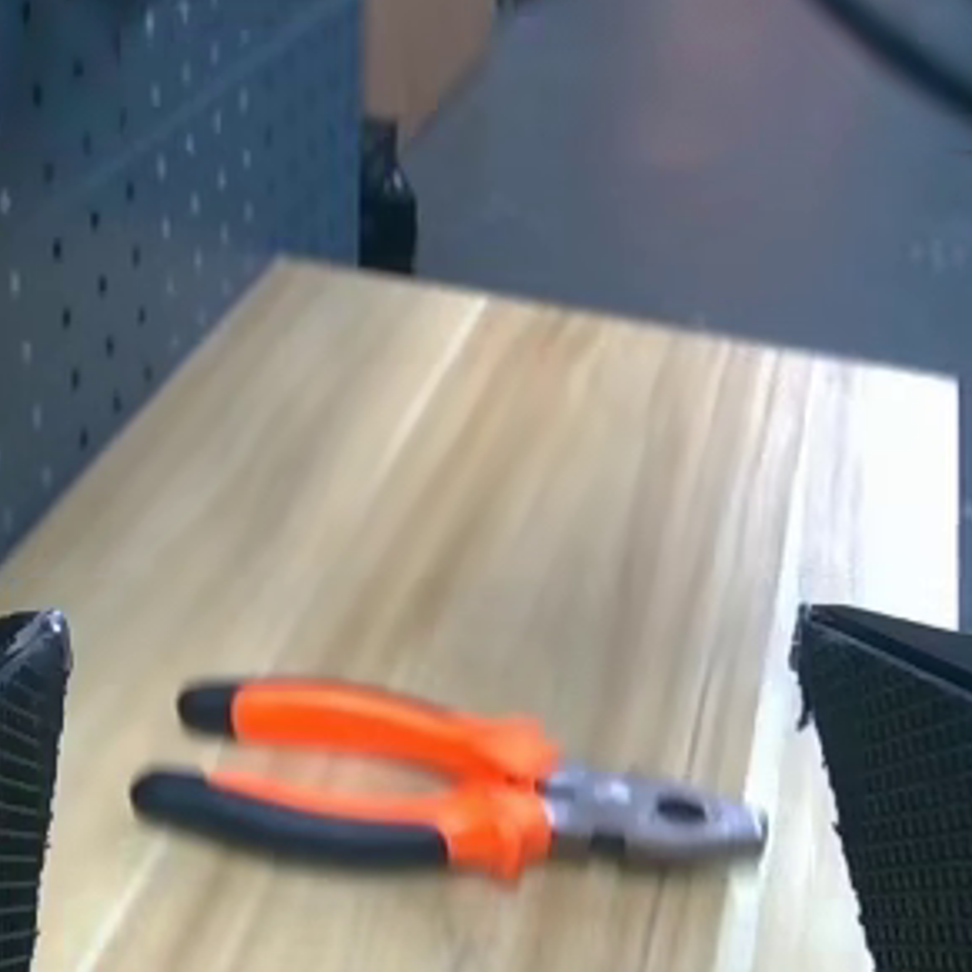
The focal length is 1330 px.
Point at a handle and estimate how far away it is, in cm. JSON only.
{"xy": [342, 716], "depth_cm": 35.4}
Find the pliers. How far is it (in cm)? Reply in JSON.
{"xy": [519, 806], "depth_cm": 32.3}
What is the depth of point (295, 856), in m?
0.326
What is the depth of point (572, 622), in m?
0.401
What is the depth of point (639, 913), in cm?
31.9
